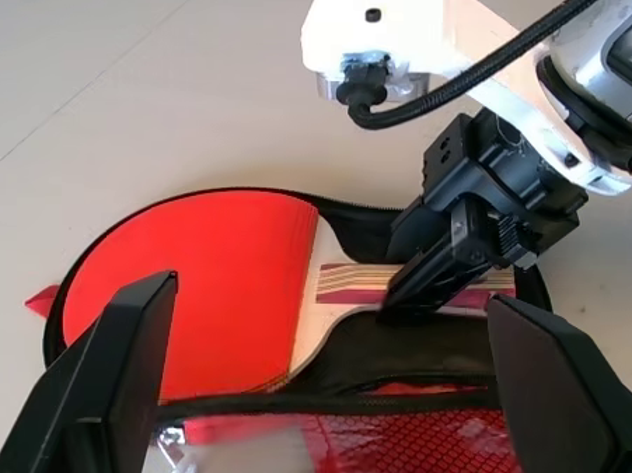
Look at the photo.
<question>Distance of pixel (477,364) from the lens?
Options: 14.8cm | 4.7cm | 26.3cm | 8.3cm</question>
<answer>26.3cm</answer>
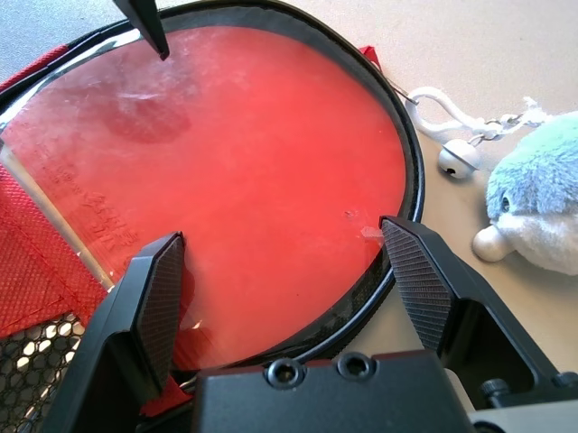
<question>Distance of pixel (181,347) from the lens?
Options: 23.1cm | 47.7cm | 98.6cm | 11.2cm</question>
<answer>11.2cm</answer>
